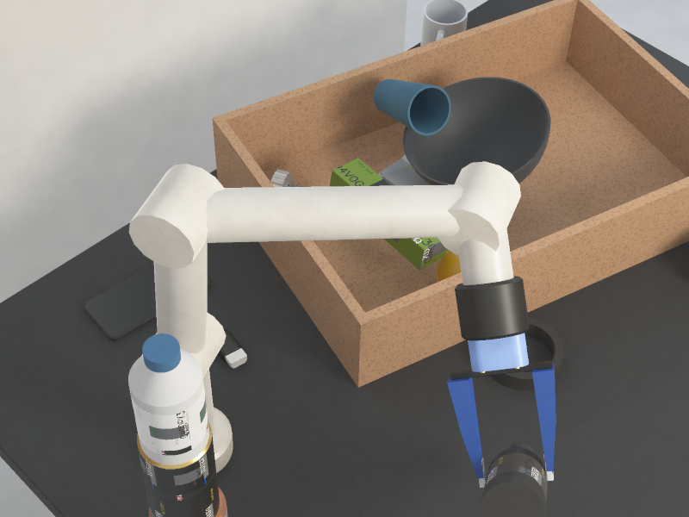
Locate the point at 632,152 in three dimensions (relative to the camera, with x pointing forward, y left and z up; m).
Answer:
(1.779, -0.414, 0.152)

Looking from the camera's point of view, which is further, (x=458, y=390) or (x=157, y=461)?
(x=458, y=390)

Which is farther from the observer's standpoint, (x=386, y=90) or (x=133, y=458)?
(x=386, y=90)

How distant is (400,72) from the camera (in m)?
1.745

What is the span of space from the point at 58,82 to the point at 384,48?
0.772m

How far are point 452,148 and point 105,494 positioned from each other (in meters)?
0.677

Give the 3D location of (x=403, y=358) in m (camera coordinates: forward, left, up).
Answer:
(1.504, -0.072, -0.121)

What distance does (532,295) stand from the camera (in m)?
1.557

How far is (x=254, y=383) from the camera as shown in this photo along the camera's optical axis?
59.04 inches

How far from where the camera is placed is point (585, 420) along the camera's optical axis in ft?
4.826

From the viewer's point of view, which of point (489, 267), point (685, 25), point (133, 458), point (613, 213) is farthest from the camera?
point (685, 25)

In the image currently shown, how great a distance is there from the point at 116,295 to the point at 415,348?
38.9 cm

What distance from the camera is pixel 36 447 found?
143.3 cm

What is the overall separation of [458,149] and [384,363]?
37.8 centimetres

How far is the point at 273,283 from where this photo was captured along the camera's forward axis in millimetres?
1606

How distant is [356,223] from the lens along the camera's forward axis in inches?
45.62

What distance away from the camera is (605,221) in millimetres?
1524
